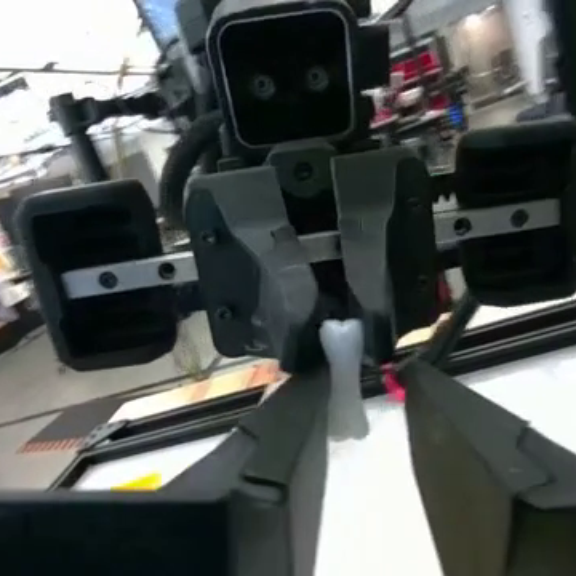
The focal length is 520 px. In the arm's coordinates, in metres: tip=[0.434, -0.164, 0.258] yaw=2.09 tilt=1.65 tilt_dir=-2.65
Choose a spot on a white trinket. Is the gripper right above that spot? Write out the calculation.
White trinket: at (344, 376)
Going straight down, the gripper lands: below the image
Gap right in the image ≈ -0.005 m
Gap up in the image ≈ 0.007 m
Image right, in the arm's axes = (cos(yaw), sin(yaw)) = (cos(2.09), sin(2.09)) = (-0.496, 0.868)
Image up, in the arm's axes = (-sin(yaw), cos(yaw)) = (-0.868, -0.496)
Move = gap right × image right + gap up × image up = -0.005 × (-0.496, 0.868) + 0.007 × (-0.868, -0.496) = (-0.004, -0.008) m
Goal = tip + move = (0.434, -0.164) + (-0.004, -0.008) = (0.430, -0.172) m
Length of the move = √((-0.004)² + (-0.008)²) = 0.009 m
Lined up (within 0.02 m)? 0.009 < 0.02, so yes
